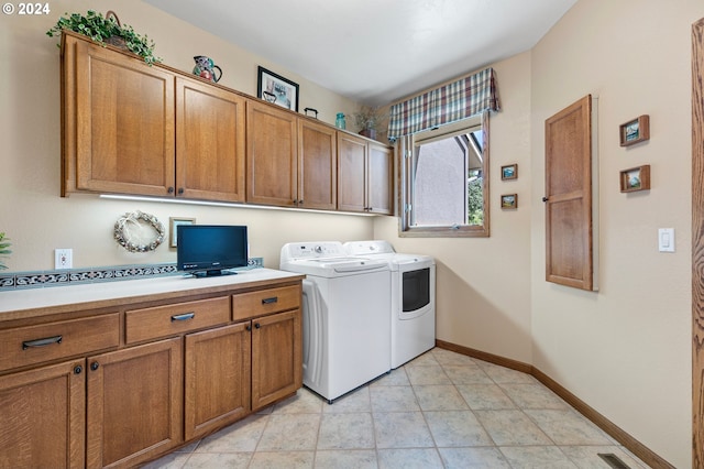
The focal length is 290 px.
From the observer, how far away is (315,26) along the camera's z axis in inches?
84.6

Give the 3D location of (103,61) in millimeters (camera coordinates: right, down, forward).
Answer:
(-1315, -918, 1519)

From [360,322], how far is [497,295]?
134 centimetres

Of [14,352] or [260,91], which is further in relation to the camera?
[260,91]

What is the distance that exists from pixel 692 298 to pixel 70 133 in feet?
9.99

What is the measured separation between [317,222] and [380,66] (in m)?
1.60

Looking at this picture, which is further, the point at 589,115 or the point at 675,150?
the point at 589,115

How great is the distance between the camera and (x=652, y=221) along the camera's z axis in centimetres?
145

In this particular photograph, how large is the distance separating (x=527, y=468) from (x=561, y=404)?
81cm

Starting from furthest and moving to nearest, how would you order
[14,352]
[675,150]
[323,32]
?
[323,32] → [675,150] → [14,352]

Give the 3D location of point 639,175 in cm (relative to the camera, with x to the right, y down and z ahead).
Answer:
(149, -31, 149)

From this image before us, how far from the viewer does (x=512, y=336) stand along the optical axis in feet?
8.32

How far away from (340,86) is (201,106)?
5.29 feet

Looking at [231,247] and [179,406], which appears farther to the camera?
[231,247]

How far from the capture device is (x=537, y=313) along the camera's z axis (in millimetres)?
2352

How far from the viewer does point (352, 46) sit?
2369 millimetres

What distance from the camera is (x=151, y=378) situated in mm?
1406

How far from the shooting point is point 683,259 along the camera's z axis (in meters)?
1.32

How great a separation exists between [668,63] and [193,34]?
289 centimetres

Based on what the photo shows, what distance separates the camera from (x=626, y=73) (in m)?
1.60

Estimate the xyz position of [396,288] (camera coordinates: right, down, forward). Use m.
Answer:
(0.39, 0.48, 2.51)

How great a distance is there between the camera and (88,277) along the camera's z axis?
1.67 metres

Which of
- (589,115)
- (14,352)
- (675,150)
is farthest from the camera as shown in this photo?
(589,115)
